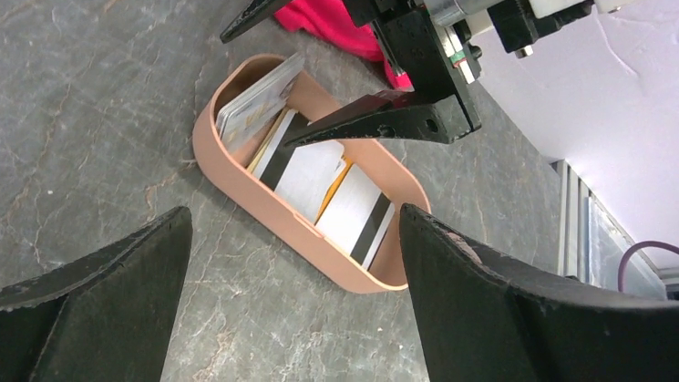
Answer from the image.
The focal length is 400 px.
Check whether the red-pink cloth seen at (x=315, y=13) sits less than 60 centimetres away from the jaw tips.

yes

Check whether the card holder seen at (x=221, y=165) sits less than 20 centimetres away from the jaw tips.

yes

